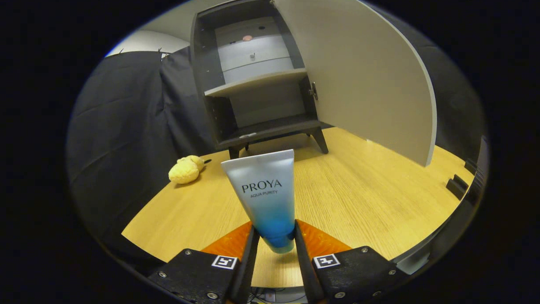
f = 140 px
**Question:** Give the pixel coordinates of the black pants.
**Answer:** I can't tell, because I don't see any black pants.

**Question:** Check: the small dark cabinet @ (257,83) nearer than 700 mm to camera? Write 1 for yes and 0 for no.
**Answer:** 1

**Question:** Locate a cosmetic tube and estimate the distance from the camera (millimeters).
**Answer:** (266,194), 101 mm

